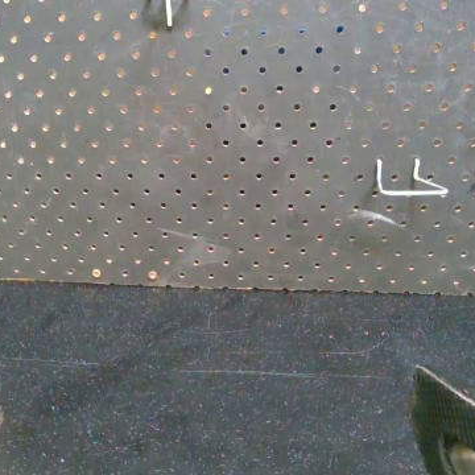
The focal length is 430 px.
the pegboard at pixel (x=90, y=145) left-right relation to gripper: Left
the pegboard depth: 34 cm
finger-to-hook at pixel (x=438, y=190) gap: 30 cm
